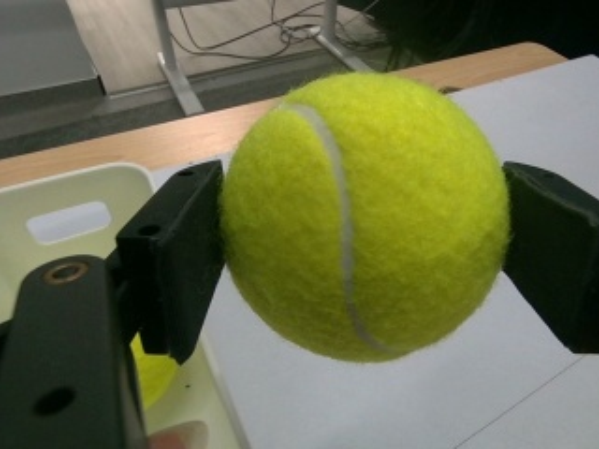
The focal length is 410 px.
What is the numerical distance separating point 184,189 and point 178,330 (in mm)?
31

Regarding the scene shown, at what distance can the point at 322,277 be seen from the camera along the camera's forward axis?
8.1cm

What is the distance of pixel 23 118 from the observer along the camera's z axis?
1.569m

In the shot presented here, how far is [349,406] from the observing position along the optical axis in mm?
231

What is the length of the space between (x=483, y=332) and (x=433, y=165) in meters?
0.230

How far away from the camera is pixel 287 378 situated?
0.242 metres

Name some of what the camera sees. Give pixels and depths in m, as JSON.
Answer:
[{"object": "ball", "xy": [364, 214], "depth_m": 0.076}, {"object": "white bin", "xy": [21, 232], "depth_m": 0.235}]

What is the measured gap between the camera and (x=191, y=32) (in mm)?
2116

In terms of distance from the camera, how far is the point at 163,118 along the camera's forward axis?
1607mm

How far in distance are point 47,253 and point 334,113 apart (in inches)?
9.02

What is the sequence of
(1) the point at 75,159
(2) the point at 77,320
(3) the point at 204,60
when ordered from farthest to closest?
(3) the point at 204,60 > (1) the point at 75,159 > (2) the point at 77,320

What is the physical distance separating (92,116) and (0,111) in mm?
320

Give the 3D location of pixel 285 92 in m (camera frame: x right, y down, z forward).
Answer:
(-0.058, -0.574, 1.776)

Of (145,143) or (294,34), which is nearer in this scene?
(145,143)

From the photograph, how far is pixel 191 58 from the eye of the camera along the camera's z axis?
6.348ft

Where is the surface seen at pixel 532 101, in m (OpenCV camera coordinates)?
(0.285, -0.150, 0.471)

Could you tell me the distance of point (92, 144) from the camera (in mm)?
422

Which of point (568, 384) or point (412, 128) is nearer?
point (412, 128)
